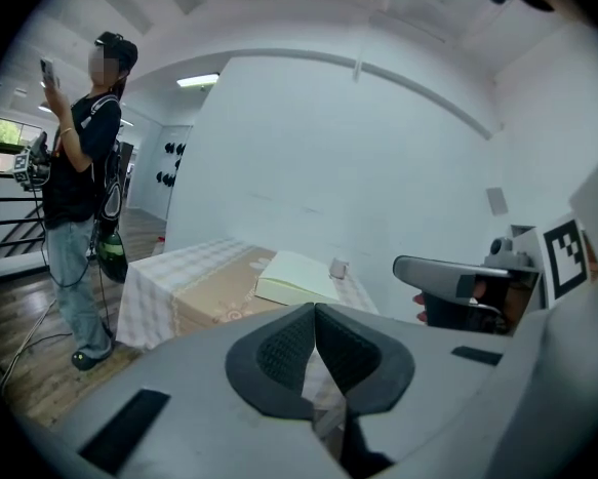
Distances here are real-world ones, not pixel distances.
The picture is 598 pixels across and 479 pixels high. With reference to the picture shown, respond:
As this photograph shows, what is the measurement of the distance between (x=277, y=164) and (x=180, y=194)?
2.423ft

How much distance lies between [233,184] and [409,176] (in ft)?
3.504

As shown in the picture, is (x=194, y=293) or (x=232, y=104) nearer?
(x=194, y=293)

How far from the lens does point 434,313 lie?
12.4 centimetres

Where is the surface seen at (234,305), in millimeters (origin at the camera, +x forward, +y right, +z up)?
(368, -165, -168)

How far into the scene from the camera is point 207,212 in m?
0.922

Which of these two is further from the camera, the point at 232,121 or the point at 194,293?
the point at 232,121

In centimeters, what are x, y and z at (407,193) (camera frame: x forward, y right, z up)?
(76.3, 63.8, 26.7)

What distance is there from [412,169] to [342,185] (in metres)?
0.462

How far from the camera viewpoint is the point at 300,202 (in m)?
0.846

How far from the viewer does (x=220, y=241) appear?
0.793 metres

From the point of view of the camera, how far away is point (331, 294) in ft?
1.454

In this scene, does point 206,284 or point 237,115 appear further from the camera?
point 237,115

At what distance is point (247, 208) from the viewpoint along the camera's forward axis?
0.886 meters

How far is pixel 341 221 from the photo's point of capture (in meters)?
0.834

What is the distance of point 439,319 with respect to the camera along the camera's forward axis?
0.118 metres

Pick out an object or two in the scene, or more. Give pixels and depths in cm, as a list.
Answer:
- book (294, 277): 47.5 cm

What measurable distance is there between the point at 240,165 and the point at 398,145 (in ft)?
3.181
